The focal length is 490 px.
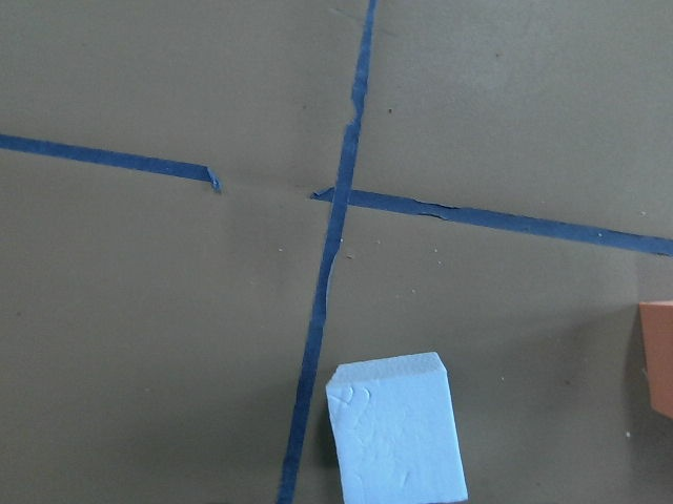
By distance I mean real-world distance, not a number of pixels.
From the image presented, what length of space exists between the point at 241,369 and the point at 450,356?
0.129 metres

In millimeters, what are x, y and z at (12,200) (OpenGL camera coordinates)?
(-222, 34, -330)

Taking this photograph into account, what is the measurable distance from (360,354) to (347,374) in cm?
3.4

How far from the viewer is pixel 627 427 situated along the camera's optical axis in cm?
27.7

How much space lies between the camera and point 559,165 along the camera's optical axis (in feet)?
0.956

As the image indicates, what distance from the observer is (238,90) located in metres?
0.317

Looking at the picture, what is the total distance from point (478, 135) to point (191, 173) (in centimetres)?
18.4

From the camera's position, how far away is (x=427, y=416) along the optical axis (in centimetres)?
23.4

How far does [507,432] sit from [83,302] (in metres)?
0.278

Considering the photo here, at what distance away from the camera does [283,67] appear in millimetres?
315

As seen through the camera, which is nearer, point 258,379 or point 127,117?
point 258,379

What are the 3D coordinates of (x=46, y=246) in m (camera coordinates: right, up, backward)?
(-0.195, 0.003, -0.325)

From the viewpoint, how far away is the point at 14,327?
0.324 meters

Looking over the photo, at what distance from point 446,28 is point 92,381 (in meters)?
0.320

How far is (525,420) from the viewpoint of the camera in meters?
0.284

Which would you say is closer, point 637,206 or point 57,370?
point 637,206

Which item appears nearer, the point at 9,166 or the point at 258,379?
the point at 258,379

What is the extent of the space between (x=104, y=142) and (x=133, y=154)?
2.2 cm

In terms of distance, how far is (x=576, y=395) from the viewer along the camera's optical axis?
11.08 inches

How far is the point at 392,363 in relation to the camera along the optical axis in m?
0.271

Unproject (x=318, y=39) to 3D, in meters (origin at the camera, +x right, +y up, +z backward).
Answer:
(-0.013, 0.136, -0.313)
